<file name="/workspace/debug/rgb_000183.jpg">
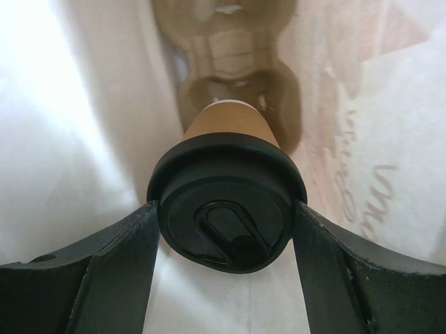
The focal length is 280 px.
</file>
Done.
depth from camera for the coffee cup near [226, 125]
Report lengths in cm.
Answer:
About 14.8 cm.
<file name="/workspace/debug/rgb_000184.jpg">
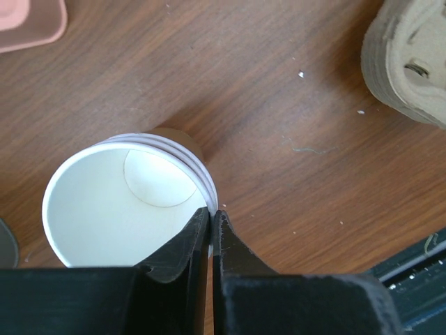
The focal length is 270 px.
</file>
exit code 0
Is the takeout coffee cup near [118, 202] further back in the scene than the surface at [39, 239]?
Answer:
No.
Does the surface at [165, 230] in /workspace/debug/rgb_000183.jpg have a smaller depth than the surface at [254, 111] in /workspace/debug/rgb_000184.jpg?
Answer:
Yes.
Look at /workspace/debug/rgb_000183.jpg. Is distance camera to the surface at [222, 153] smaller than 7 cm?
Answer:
No.
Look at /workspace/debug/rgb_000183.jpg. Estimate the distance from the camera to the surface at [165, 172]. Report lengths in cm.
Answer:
About 13.1 cm.
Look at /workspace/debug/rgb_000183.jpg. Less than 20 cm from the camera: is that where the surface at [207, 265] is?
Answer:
Yes.
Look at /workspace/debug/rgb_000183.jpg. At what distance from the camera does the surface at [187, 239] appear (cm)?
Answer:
About 14.3 cm.
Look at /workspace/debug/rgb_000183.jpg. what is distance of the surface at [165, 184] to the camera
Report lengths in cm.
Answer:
About 13.5 cm.
